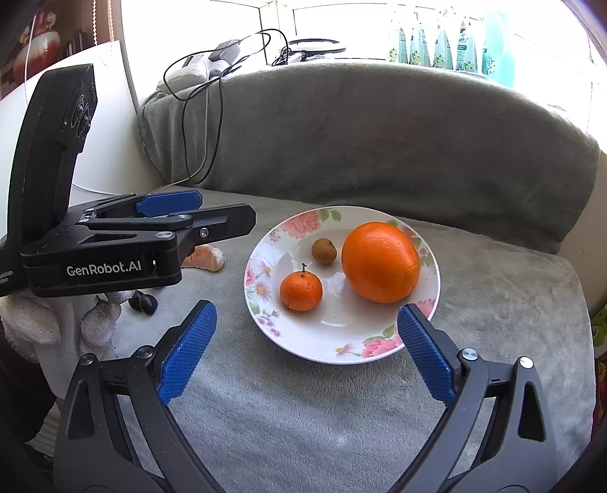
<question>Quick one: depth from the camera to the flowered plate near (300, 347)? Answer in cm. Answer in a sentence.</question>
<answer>From where the picture was taken, the flowered plate near (300, 347) is about 15.8 cm away.</answer>
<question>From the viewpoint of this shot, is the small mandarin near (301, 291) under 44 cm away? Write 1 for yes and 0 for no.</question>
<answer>1</answer>
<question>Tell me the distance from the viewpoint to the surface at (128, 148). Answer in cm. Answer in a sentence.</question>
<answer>In camera coordinates, the surface at (128, 148) has a depth of 37.5 cm.</answer>
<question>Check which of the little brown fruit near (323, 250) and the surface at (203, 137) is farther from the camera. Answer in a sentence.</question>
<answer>Of the little brown fruit near (323, 250) and the surface at (203, 137), the one farther from the camera is the surface at (203, 137).</answer>
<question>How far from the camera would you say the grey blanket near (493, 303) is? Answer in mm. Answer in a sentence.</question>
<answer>In this image, the depth of the grey blanket near (493, 303) is roughly 178 mm.</answer>
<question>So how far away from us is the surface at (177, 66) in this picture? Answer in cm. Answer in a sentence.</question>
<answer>The distance from the camera to the surface at (177, 66) is 32.2 cm.</answer>
